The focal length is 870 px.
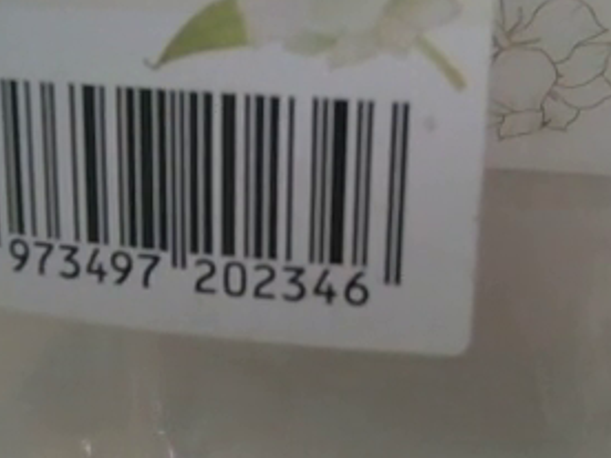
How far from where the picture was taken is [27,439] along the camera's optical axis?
115 millimetres

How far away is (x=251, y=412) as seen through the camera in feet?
0.367

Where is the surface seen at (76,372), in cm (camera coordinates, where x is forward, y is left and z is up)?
(11.3, 2.9, -1.8)

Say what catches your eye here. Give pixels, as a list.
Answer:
- flower-labelled bottle (330, 29)

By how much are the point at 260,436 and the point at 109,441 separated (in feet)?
0.064

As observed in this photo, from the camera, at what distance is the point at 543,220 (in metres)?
0.102

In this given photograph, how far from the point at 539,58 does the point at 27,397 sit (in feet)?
0.250

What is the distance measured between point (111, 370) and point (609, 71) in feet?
0.233

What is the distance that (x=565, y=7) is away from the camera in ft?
0.313

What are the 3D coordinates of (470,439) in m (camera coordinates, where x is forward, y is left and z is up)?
(0.109, -0.021, -0.027)

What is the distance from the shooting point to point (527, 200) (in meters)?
0.102

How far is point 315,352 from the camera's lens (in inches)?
4.29

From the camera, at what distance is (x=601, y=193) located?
0.329 ft

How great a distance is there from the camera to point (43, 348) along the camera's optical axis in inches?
4.45
